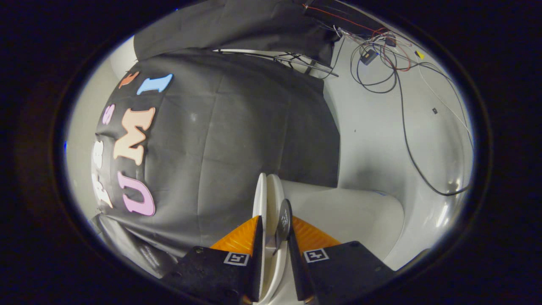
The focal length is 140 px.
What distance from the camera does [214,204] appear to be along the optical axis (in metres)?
0.524

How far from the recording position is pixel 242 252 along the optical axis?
72 millimetres

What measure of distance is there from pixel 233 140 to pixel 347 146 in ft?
1.591

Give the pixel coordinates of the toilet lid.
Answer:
[263,190]

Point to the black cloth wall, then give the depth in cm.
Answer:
(237, 140), 53.4 cm

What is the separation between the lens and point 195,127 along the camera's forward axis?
51.0 centimetres

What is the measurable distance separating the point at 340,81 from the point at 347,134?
1.338 ft

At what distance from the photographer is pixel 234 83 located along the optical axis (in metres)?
0.529

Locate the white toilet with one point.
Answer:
(360, 212)

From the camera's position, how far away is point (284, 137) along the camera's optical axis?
56.6cm

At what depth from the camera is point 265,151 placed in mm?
552

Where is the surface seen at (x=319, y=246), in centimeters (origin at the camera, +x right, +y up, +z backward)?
(3.4, -7.9, -7.7)

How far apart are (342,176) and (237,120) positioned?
1.734 ft

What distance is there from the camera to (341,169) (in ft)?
1.829

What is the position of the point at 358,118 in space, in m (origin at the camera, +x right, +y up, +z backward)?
(0.357, 0.180, -0.483)

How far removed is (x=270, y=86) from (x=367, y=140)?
0.500 m

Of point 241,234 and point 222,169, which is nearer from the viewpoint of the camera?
point 241,234

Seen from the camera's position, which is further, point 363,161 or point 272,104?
point 272,104

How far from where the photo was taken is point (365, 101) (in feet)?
1.451

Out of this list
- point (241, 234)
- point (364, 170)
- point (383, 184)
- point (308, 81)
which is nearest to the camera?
point (241, 234)
